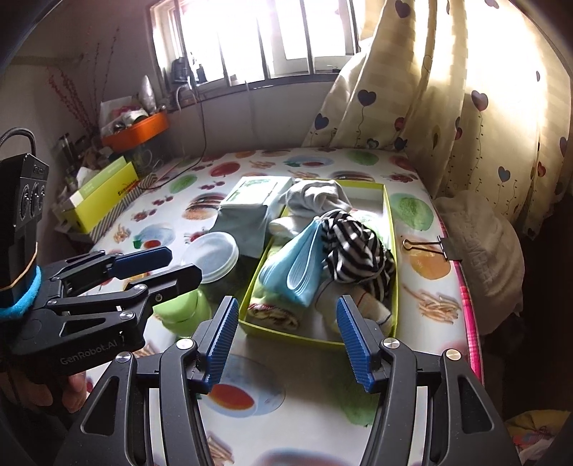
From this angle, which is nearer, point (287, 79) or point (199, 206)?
point (199, 206)

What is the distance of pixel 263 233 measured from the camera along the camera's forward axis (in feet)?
0.898

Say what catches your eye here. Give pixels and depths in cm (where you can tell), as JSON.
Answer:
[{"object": "binder clip", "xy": [433, 247], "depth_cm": 27.3}, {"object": "pale sock", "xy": [358, 305]}, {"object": "folded blue face mask", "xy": [297, 265], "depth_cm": 20.8}, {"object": "yellow-green box", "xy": [390, 229], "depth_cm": 27.0}, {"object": "bundled black-and-white striped cloth", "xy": [354, 247], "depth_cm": 18.0}, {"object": "heart-print curtain", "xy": [447, 107], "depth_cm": 37.4}]

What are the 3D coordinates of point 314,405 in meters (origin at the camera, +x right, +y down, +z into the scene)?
(0.026, 0.147, 0.159)

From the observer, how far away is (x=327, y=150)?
22.26 inches

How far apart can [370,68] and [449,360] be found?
549 millimetres

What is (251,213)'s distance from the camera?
0.933ft

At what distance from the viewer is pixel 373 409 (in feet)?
0.478

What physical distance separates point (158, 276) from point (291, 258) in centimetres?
12.4

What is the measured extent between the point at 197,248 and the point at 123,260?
0.111m

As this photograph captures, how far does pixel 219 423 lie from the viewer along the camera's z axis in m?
0.151

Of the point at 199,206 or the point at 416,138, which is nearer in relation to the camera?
the point at 199,206

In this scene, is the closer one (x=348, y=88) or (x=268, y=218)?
(x=268, y=218)

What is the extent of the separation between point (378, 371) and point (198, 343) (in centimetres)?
7.1

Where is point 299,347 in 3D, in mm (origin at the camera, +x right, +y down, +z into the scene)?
(14, 106, 207)

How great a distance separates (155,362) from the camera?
6.6cm

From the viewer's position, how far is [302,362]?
0.195 m

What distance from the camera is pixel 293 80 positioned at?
20.61 inches
